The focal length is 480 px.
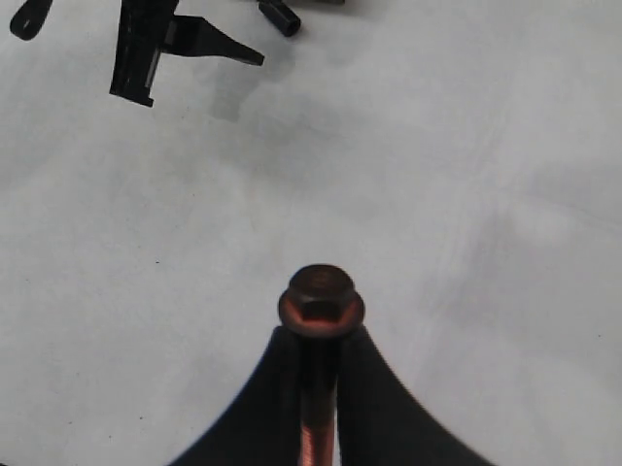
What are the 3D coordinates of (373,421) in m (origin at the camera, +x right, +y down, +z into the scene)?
(0.009, 0.034, 0.079)

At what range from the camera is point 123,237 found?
0.360 metres

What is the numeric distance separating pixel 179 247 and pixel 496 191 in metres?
0.237

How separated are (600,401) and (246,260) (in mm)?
254

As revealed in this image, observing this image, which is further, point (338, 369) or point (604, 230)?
point (604, 230)

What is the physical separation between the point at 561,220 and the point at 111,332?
330mm

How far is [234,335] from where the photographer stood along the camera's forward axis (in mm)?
337

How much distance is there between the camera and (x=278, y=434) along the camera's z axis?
0.074 m

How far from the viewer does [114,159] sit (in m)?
0.376

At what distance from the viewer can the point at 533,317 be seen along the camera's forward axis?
328 millimetres

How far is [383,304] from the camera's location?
0.336m

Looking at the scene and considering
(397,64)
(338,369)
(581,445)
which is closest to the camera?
(338,369)

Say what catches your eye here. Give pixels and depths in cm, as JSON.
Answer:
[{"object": "bolt", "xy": [321, 296], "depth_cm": 9.9}]

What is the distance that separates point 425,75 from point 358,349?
1.038 feet

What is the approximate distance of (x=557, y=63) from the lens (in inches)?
14.63

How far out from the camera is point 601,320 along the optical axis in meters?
0.325

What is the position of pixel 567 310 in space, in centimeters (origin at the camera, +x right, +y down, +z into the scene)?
(17.1, 6.6, 32.7)

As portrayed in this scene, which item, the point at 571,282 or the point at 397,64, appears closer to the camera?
the point at 571,282
